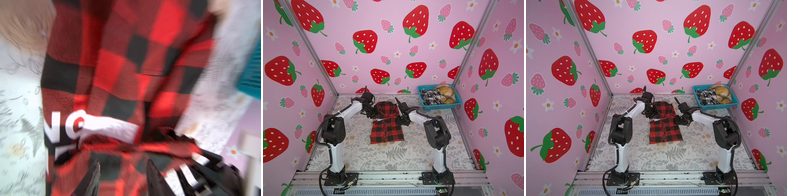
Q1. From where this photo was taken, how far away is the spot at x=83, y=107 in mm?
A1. About 122 mm.

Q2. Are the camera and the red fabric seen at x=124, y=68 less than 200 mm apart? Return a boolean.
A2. True

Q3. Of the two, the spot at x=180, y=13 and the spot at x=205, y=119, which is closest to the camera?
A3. The spot at x=180, y=13.

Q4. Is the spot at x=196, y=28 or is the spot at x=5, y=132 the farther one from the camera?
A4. The spot at x=196, y=28.

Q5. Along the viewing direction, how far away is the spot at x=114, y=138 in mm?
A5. About 148 mm.

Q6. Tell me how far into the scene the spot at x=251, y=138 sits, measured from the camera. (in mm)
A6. About 142 mm.

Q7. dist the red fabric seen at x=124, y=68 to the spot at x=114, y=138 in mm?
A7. About 88 mm.

